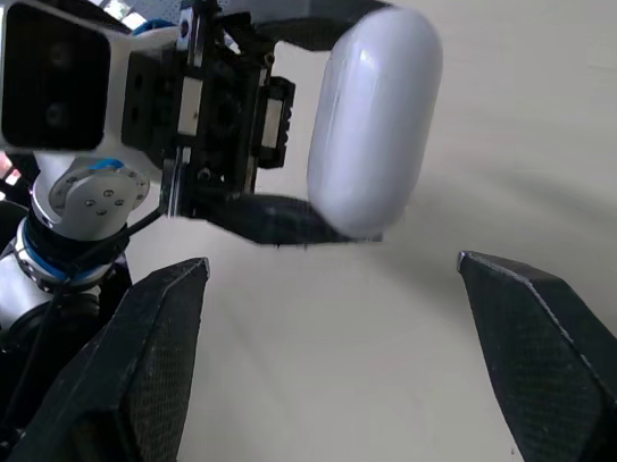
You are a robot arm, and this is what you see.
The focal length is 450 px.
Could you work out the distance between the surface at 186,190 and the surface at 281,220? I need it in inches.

1.9

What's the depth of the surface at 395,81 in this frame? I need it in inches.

3.6

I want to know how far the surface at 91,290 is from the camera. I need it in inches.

14.8

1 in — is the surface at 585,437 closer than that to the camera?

No.

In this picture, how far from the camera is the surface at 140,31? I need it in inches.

7.6

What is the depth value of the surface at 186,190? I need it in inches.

6.6

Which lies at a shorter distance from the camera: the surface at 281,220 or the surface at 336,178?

surface at 336,178

